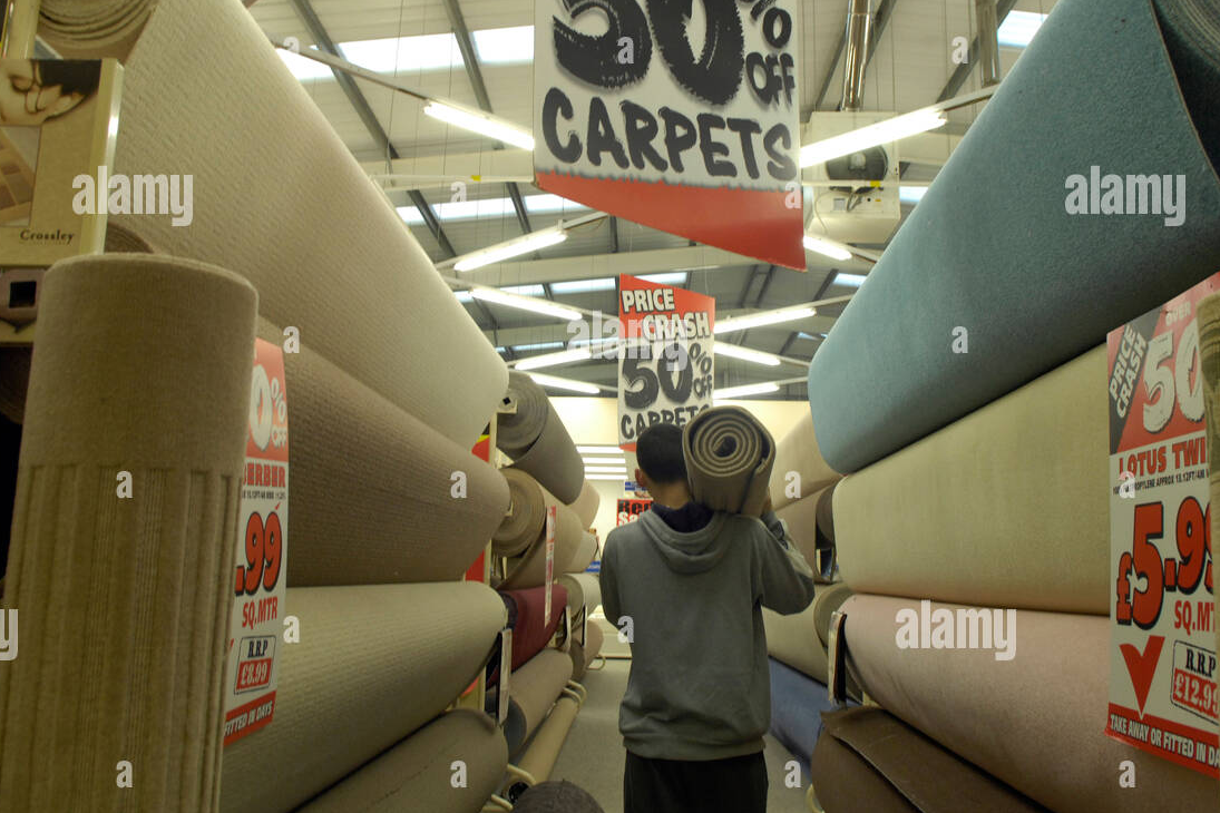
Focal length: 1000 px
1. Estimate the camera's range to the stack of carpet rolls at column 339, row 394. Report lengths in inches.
About 88.3 in from the camera.
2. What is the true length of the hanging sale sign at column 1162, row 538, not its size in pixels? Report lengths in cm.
Around 74.2 cm long.
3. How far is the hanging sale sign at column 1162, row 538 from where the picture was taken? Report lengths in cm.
About 164.7 cm.
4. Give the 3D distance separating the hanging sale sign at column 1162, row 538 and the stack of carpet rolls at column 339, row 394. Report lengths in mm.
Close to 1649 mm.
